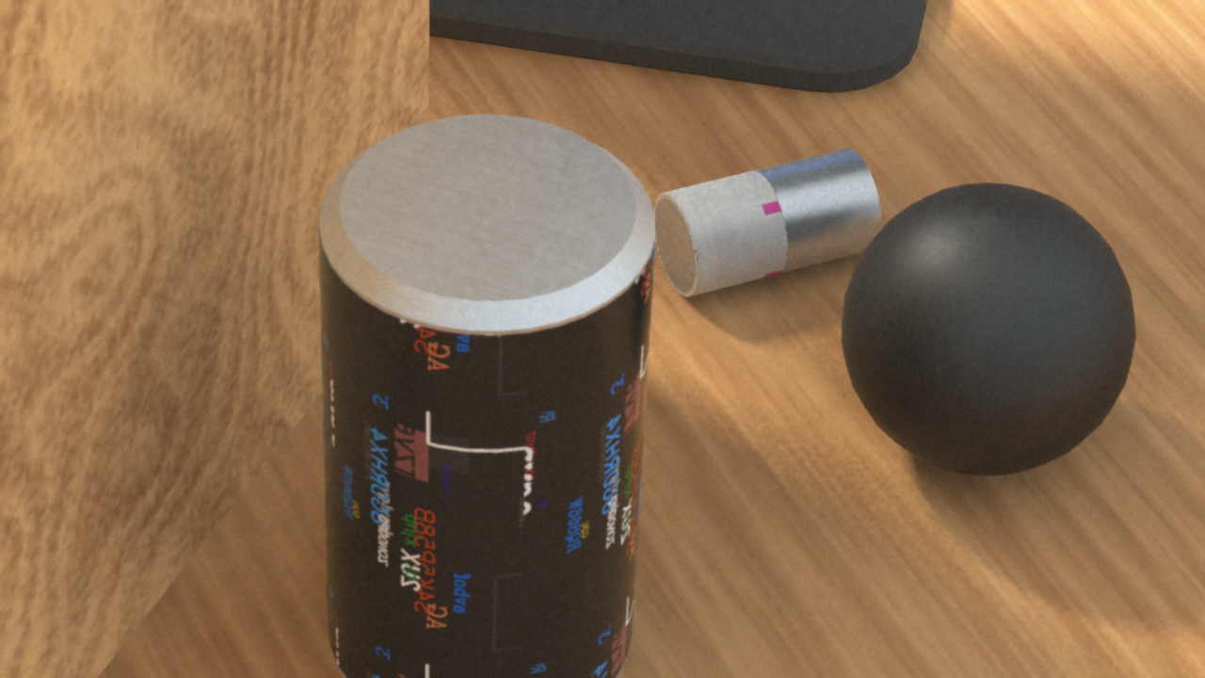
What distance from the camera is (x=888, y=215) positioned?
872 mm

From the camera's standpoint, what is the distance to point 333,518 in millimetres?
715

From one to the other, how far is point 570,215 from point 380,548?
0.267 feet

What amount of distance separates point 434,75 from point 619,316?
0.833 feet

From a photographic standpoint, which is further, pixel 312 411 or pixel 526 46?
pixel 526 46

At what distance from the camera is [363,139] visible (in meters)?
0.791

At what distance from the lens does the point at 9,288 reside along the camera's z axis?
2.134 feet

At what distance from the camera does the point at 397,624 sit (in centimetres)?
71.3

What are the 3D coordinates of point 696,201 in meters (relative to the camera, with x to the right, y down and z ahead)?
(0.023, -0.033, 0.832)

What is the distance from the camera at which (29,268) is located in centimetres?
65.6

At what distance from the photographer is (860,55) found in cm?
90.6

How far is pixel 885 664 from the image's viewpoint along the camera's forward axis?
2.477 feet

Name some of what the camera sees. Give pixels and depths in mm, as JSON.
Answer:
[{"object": "can", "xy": [484, 401], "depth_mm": 666}, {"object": "ball", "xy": [988, 329], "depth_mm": 756}]

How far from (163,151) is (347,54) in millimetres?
83

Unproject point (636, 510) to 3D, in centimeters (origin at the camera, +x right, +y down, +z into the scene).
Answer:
(0.7, 3.6, 72.1)

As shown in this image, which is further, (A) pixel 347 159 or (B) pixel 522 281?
(A) pixel 347 159

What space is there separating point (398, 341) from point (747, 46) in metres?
0.269

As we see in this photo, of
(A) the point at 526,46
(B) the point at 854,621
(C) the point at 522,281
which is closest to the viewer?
(C) the point at 522,281
